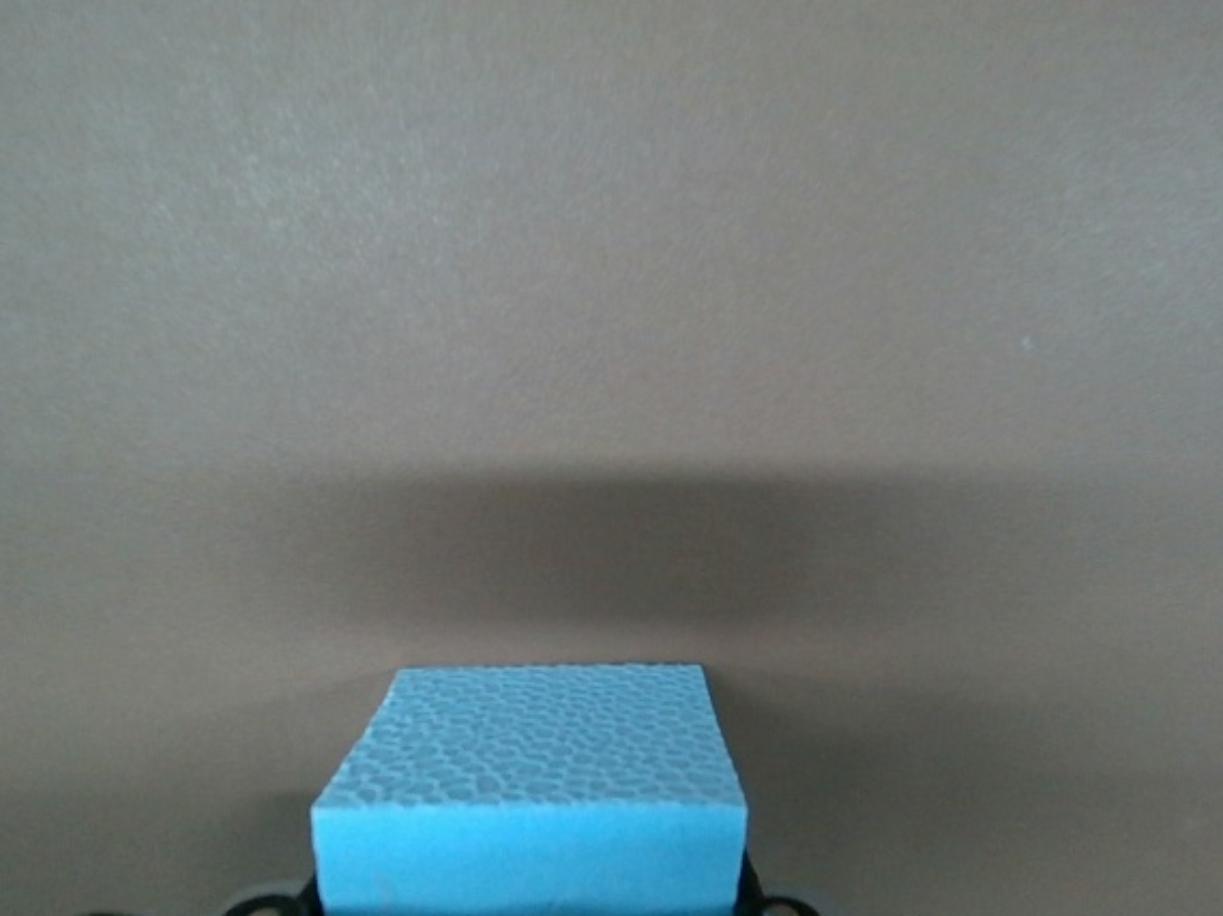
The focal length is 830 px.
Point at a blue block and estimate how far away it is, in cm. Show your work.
Pixel: (531, 831)
Edges: (314, 847), (743, 847)
Size in pixels = 743 - 314 = 429 px
Physical size ≈ 5.7 cm
Distance = focal length · physical size / size in pixels = 830 · 5.7 / 429 = 11.0 cm
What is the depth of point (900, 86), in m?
0.14
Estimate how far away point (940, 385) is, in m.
0.15
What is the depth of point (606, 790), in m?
0.11
